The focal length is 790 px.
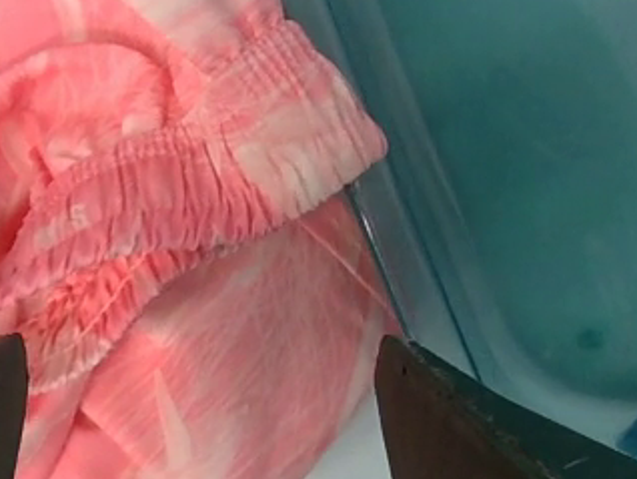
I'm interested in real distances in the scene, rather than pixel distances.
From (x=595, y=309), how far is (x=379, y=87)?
0.110 m

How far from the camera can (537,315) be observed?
0.293 meters

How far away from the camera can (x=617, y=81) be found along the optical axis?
28.7 cm

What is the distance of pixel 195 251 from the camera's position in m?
0.199

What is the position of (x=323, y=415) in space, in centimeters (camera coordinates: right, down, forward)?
(0.1, 5.5, 24.7)

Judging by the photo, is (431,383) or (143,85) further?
(143,85)

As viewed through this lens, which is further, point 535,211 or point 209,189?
point 535,211

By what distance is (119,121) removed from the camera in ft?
0.738

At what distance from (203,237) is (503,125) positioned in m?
0.137

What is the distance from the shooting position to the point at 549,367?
29.4 cm

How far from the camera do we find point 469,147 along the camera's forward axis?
28.9cm

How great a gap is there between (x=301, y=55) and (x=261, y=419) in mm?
115

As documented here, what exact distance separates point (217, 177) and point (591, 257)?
0.153m

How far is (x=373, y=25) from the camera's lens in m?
0.285

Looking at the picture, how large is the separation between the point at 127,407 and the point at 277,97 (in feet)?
0.412

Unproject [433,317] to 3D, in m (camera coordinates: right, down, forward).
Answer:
(0.032, 0.022, 0.228)

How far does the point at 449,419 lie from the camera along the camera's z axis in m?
0.110

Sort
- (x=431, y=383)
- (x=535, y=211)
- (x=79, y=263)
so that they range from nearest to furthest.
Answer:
(x=431, y=383)
(x=79, y=263)
(x=535, y=211)

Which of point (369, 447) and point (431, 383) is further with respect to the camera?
point (369, 447)

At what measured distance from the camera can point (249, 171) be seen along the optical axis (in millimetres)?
195

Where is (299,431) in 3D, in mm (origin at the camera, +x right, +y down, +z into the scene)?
(-6, 60, 245)

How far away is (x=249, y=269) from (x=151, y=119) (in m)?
0.061

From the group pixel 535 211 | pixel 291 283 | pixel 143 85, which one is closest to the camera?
pixel 143 85
